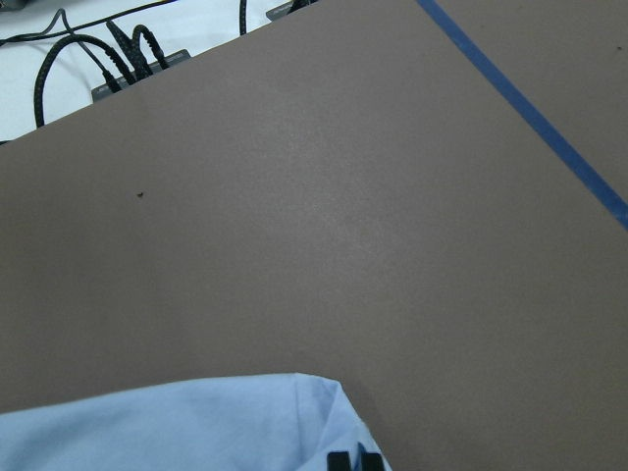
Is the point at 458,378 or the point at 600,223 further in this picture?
the point at 600,223

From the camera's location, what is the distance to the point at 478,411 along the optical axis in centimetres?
19.9

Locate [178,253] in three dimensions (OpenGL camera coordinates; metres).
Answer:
(-0.073, -0.010, -0.241)

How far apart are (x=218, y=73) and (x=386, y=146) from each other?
0.393 ft

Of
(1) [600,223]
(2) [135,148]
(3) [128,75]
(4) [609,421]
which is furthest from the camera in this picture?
(3) [128,75]

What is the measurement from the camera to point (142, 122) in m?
0.279

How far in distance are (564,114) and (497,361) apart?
0.493ft

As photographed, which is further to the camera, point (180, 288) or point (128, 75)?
point (128, 75)

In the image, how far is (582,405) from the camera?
0.645ft

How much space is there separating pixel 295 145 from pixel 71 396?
6.80 inches

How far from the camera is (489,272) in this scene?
8.84 inches

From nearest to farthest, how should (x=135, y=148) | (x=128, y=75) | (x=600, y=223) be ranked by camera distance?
(x=600, y=223) < (x=135, y=148) < (x=128, y=75)

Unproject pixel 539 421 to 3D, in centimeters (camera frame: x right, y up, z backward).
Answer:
(9.7, -8.1, -19.5)

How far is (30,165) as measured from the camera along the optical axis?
0.271 metres

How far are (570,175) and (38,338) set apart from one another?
288 millimetres

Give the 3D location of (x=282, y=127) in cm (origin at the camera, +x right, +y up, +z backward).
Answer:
(-2.0, 6.4, -27.0)

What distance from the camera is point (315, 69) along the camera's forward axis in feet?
0.942

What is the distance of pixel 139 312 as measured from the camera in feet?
0.750

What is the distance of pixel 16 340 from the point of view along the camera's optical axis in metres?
0.227

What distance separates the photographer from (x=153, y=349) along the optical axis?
220 millimetres

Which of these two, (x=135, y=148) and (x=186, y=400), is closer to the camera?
(x=186, y=400)

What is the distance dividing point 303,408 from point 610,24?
297mm

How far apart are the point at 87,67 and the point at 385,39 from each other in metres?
0.304
